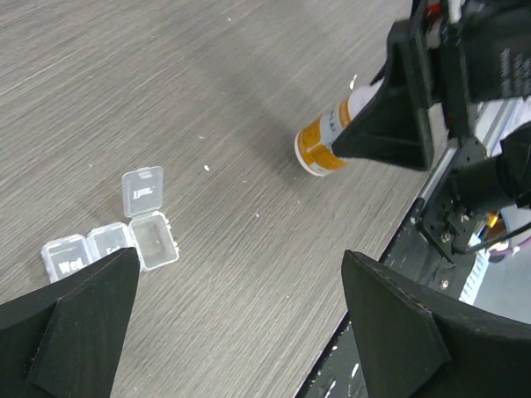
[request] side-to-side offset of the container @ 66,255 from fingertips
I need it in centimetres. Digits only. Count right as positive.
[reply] -11.5
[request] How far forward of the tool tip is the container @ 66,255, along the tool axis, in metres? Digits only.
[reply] 0.057
